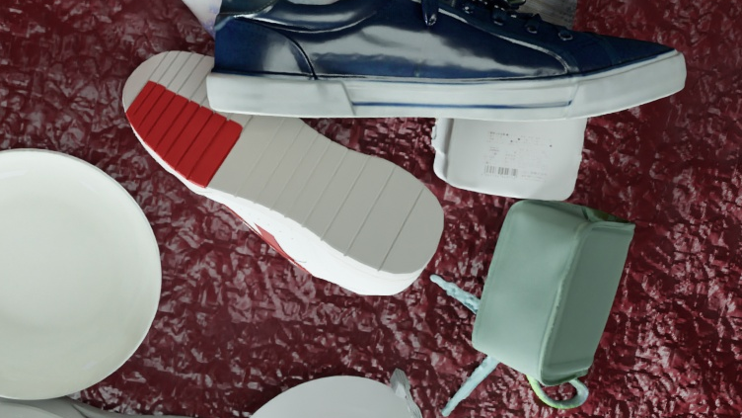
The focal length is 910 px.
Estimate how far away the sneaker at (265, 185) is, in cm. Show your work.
Edges: (124, 84), (430, 262)
Actual size across the view ≈ 24.8 cm
Apparent size = √((430 - 124)² + (262 - 84)²) = 354 px
Distance = focal length × actual size / apparent size = 910 × 24.8 / 354 = 63.8 cm
